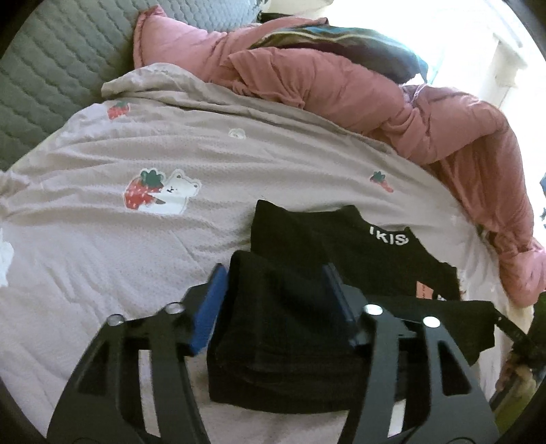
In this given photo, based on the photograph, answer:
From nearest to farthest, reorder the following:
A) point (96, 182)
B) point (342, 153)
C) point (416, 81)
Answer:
point (96, 182) < point (342, 153) < point (416, 81)

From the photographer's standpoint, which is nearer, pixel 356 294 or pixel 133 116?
pixel 356 294

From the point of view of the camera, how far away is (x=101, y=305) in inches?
5.11

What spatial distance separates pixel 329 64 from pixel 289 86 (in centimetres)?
12.6

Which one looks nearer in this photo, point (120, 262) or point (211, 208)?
point (120, 262)

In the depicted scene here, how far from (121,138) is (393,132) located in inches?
23.04

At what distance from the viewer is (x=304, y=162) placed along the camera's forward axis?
360 mm

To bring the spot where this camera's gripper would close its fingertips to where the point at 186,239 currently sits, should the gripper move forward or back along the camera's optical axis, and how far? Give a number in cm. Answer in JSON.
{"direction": "forward", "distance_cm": 7.7}

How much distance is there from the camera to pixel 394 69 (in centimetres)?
41.3

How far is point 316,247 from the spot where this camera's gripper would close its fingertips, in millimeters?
111

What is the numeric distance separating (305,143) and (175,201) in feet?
0.885

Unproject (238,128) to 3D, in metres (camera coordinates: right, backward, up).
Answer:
(-0.065, -0.372, 0.170)

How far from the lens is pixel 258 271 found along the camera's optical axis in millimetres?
163

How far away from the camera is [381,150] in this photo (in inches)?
18.08

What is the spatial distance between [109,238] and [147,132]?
0.666 ft

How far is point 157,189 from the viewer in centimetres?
23.3

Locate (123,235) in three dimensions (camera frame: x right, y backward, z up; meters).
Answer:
(-0.158, -0.182, -0.018)

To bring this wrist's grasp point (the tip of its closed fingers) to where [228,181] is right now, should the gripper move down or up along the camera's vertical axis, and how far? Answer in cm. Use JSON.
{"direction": "up", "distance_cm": 8.4}

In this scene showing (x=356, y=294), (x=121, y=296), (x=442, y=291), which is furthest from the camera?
(x=442, y=291)

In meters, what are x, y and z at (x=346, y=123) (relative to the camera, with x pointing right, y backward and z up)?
(0.174, -0.441, 0.225)

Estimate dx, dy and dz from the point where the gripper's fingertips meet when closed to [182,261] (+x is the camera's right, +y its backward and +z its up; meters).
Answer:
(-0.088, -0.059, -0.007)

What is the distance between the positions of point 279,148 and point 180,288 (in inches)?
11.50

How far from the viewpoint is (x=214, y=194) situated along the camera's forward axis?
259 mm

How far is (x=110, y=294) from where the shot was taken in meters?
0.140

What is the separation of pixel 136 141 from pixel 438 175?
2.574 feet

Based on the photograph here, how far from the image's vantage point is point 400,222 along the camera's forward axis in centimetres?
33.3

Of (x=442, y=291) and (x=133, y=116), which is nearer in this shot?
(x=442, y=291)
